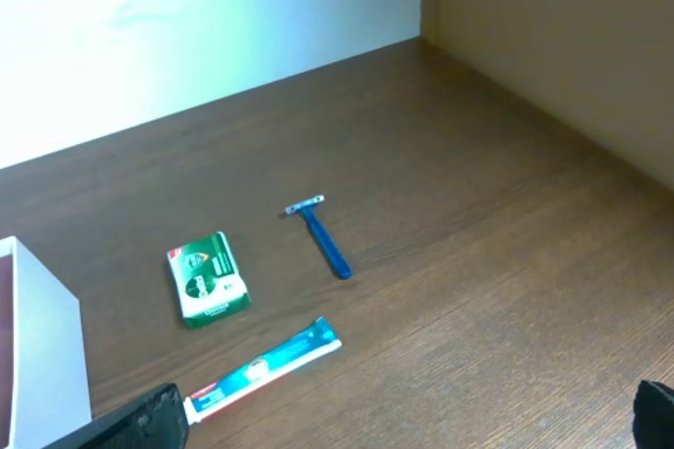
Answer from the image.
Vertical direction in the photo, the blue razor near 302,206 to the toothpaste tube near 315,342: down.
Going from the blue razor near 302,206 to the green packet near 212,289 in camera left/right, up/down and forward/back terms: 6 cm left, 8 cm down and 10 cm back.
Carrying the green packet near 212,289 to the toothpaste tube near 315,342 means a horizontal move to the right in the frame.
